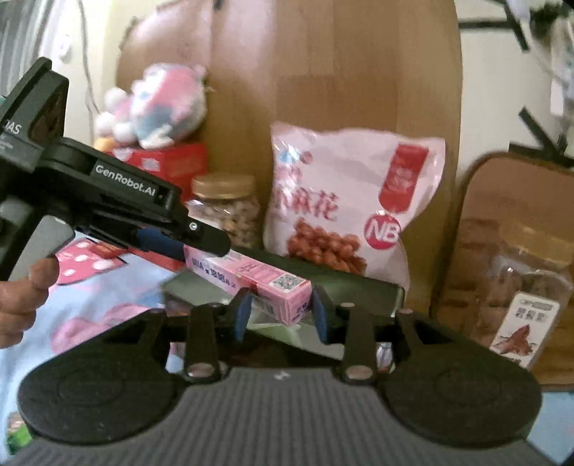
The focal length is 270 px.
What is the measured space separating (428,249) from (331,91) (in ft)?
0.823

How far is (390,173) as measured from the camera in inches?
11.55

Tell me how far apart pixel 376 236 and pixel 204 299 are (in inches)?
7.55

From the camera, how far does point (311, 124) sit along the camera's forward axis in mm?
352

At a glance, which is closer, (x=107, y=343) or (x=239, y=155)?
(x=107, y=343)

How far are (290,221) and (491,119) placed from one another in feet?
0.984

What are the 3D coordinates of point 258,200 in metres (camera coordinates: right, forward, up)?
(-0.035, 0.406, 0.048)

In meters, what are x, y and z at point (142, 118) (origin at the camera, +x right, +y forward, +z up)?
(-0.213, 0.345, 0.174)

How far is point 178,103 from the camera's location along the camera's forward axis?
1.153 ft

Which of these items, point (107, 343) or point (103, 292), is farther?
point (103, 292)

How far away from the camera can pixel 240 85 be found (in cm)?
38.2

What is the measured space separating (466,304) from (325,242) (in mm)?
227

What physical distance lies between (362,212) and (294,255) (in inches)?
3.90

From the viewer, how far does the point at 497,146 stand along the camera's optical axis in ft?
0.795

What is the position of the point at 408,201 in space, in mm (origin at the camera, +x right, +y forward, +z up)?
(148, 285, 35)

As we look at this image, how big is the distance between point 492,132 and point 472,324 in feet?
0.768

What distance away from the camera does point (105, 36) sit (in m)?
0.503

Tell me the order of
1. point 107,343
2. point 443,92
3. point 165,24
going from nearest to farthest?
point 107,343 < point 443,92 < point 165,24

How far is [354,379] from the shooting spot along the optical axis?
0.174 feet

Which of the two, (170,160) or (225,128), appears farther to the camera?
(225,128)

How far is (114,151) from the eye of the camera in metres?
0.387

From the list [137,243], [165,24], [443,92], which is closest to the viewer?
[137,243]

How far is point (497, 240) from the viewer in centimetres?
25.9
